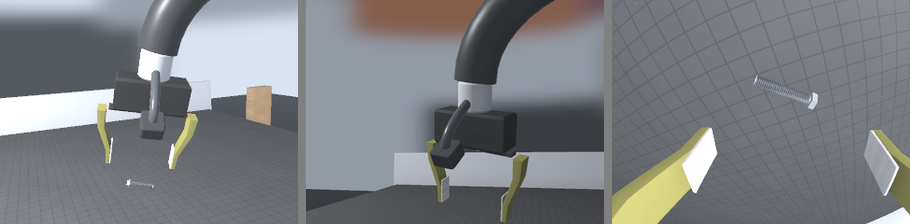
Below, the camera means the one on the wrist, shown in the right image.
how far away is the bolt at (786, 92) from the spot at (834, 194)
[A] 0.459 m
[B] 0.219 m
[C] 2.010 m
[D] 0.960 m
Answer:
B
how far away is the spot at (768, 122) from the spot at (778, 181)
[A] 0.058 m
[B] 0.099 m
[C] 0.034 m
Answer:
B
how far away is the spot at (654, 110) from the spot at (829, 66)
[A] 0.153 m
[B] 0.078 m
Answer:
A
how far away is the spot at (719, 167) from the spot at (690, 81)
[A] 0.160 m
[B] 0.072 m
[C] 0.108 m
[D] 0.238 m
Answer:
C
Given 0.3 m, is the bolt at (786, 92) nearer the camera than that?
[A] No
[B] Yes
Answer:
B
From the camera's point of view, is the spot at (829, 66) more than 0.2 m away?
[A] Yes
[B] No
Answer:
B
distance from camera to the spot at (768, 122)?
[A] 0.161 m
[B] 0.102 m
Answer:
A
